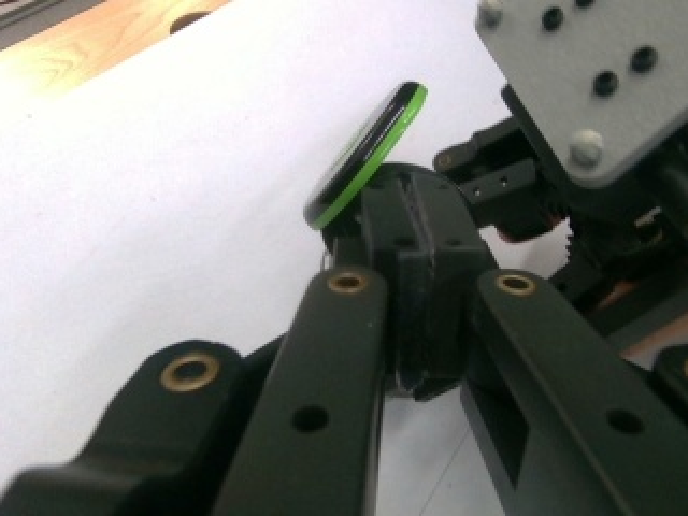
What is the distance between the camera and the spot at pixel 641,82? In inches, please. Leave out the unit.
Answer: 3.4
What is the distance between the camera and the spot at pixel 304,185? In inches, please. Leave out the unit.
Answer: 10.2
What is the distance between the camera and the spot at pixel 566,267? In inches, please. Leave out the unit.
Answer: 5.3
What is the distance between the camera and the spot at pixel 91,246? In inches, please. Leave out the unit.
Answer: 9.3
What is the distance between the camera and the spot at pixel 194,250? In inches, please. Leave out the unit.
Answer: 9.3
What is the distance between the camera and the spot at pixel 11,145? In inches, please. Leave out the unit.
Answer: 10.7
